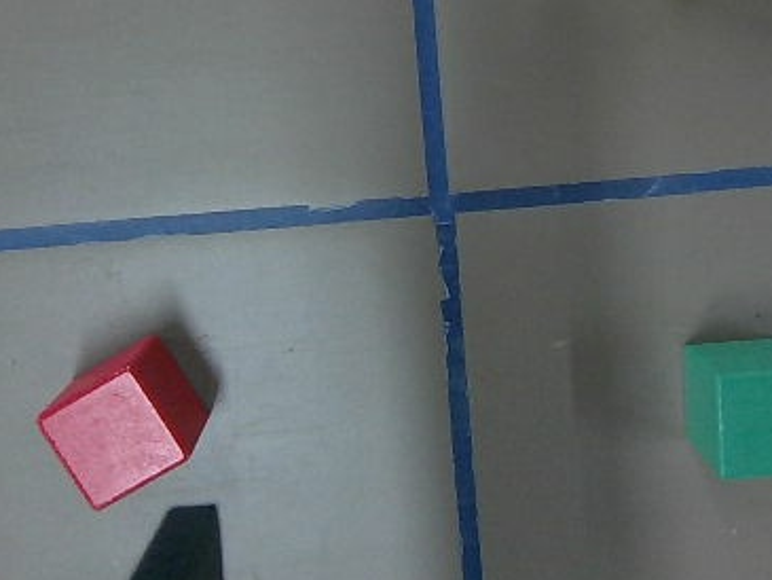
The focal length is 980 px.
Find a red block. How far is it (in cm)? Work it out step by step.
Location: (127, 420)
Opposite edges: (63, 463), (189, 381)
Size in pixels = √((189 - 63)² + (463 - 381)²) = 150 px
True size ≈ 6.4 cm
Depth = focal length × true size / size in pixels = 980 × 6.4 / 150 = 41.8 cm
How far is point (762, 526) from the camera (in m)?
0.50
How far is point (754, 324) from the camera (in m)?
0.48
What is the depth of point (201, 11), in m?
0.45
